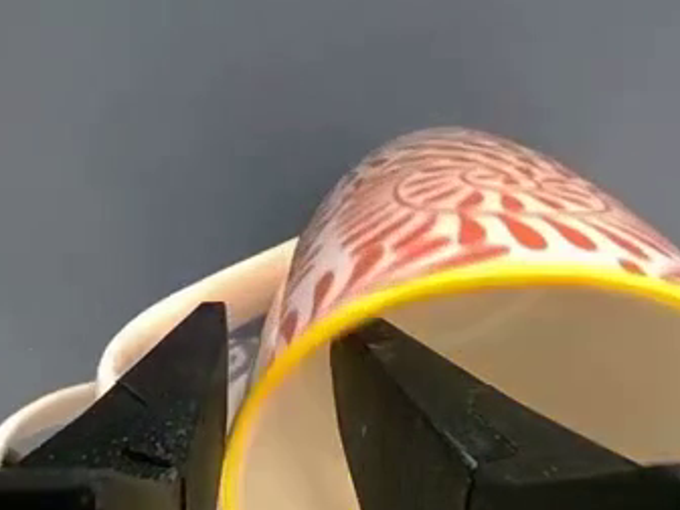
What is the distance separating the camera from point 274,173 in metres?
0.186

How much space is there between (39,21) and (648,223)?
17.2cm

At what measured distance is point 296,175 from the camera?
0.186 meters

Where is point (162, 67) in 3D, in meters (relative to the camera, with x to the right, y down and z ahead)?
(-0.049, -0.052, 0.175)

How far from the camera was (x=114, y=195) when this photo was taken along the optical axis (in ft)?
0.627

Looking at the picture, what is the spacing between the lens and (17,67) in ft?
0.579

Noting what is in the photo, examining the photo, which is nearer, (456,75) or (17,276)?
(456,75)

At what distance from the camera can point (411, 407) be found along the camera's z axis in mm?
73

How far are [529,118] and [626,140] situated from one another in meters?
0.024

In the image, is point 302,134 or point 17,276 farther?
point 17,276

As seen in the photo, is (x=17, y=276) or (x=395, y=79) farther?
(x=17, y=276)

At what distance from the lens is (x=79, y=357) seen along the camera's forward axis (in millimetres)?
216

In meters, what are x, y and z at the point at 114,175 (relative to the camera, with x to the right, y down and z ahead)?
(-0.067, -0.024, 0.189)

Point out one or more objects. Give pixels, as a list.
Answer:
- red-patterned mug (500,270)

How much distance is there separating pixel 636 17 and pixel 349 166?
0.076 meters

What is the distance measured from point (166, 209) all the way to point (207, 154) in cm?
2.2

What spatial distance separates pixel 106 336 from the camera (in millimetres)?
212

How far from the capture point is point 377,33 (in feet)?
0.556
